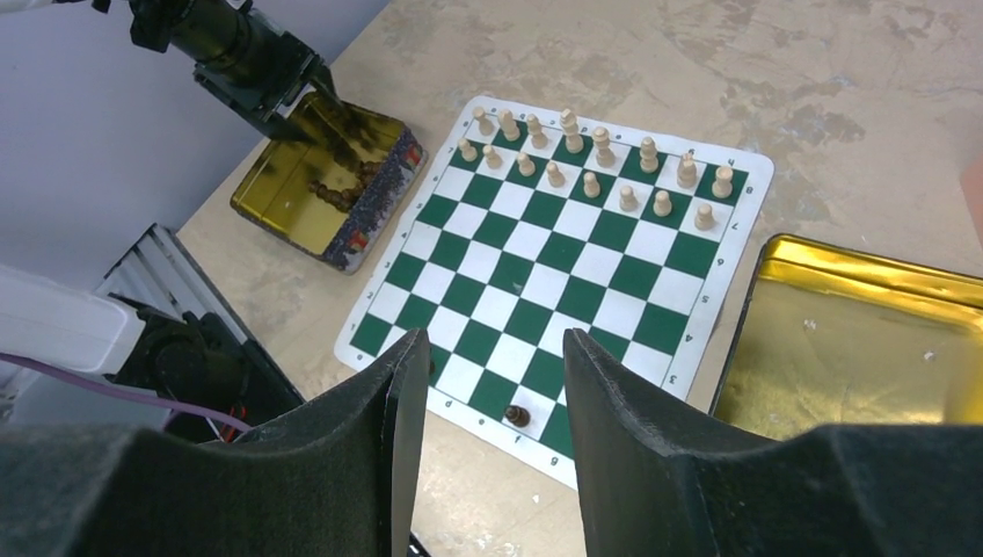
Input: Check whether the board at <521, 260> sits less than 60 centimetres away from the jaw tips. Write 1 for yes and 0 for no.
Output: 1
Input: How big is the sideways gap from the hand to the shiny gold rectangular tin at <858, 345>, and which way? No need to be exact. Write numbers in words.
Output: Right twenty-seven centimetres
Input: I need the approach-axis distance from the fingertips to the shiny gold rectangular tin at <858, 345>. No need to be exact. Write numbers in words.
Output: Twelve centimetres
